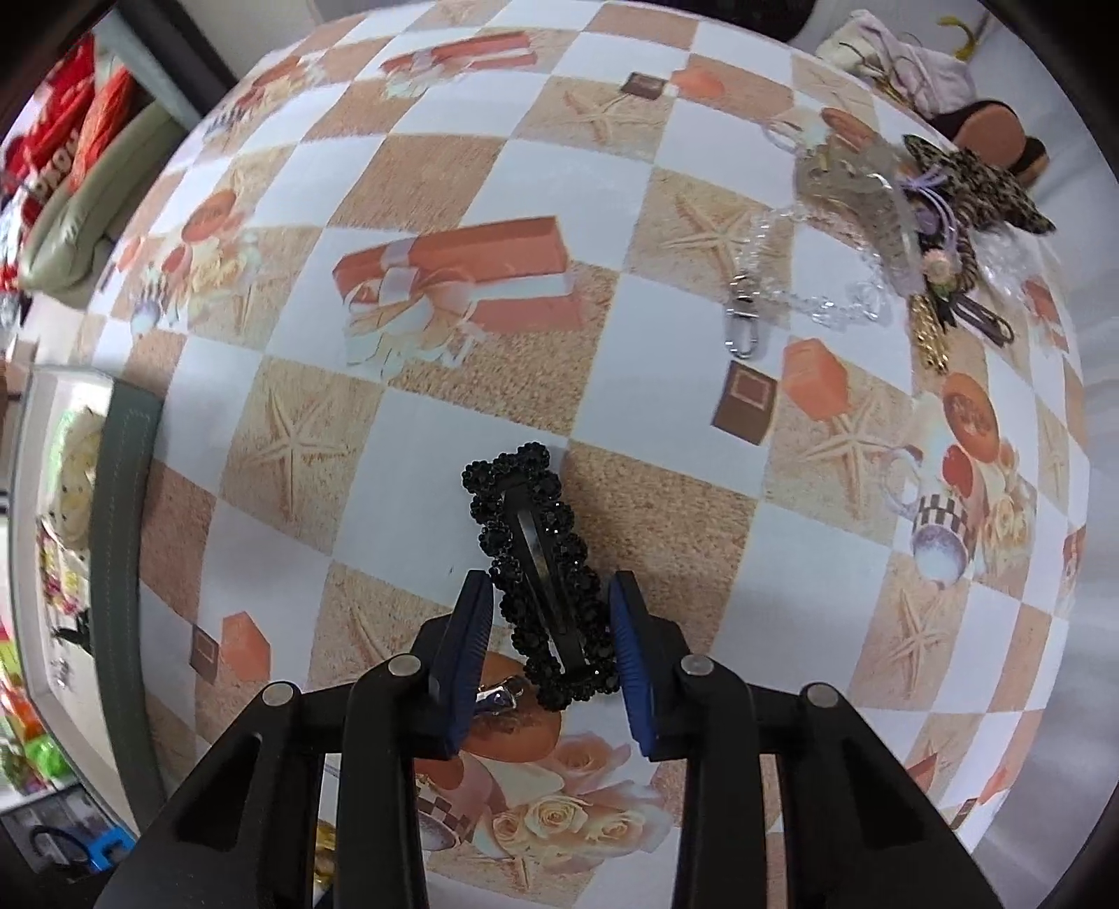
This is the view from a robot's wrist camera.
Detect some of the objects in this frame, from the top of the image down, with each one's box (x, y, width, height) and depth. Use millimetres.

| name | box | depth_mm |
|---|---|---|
| clear beaded chain | [736, 203, 158, 127] | 135 |
| black hair clip | [462, 443, 157, 268] | 117 |

